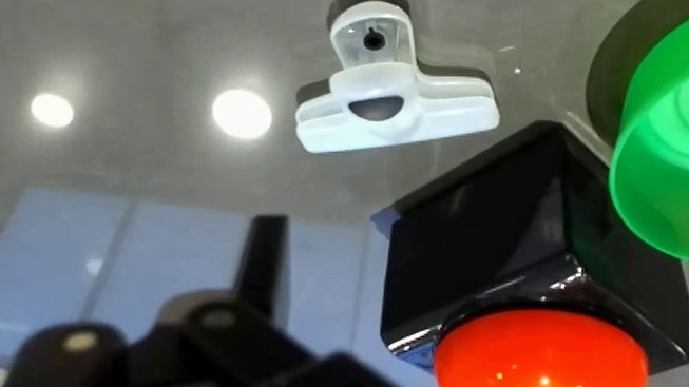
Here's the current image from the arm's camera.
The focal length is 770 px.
I'd like the distance from the camera to the spot at pixel <175, 124>. Give it in centimetres. 36.8 centimeters
between the spot at pixel <227, 187> and the spot at pixel <307, 91> which is further from camera the spot at pixel <227, 187>
Distance, the spot at pixel <227, 187> to the spot at pixel <177, 70>? Give it in centimetres. 7.5 centimeters
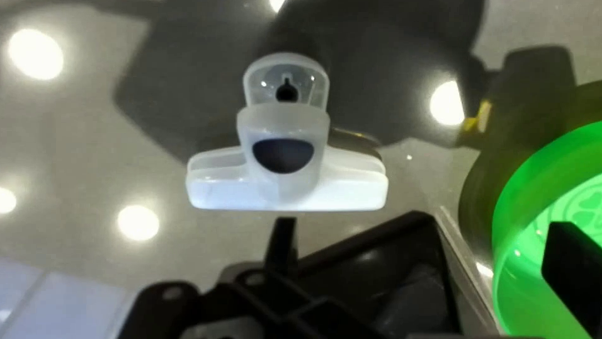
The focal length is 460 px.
I'd like the distance from the camera to the spot at pixel <223, 123>. Give it in centimetres. 21.0 centimeters
between the spot at pixel <2, 233> and the spot at pixel <514, 322> which is further from camera the spot at pixel <2, 233>
Distance, the spot at pixel <514, 322> to the spot at pixel <581, 193>? Give it in centimetres. 6.6 centimeters
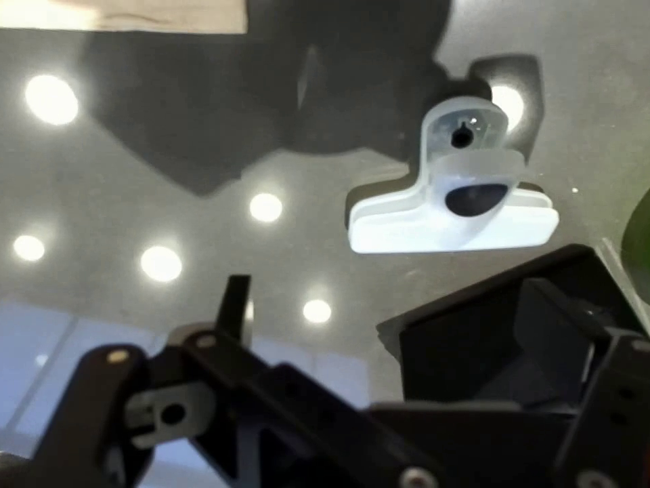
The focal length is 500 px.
I'd like the distance from the camera to the spot at pixel <616, 396>. Give it in centimetres. 9.5 centimeters
between the spot at pixel <280, 136> and the spot at pixel <191, 249> which is further from camera the spot at pixel <191, 249>
Distance, the spot at pixel <191, 249> to the spot at pixel <497, 271>? Give it in centimetres. 16.0 centimeters
